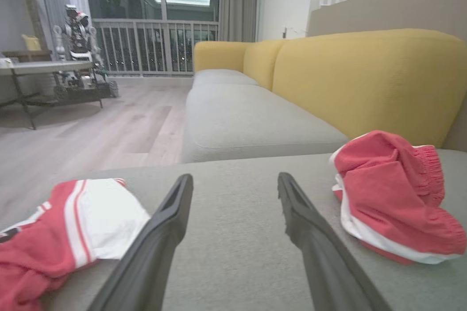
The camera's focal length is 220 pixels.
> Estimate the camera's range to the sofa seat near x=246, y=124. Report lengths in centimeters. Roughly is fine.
72 centimeters
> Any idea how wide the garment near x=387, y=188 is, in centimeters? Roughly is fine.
12 centimeters
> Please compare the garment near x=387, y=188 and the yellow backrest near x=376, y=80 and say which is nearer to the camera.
The garment
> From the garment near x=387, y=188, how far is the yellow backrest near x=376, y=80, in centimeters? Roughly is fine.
57 centimeters
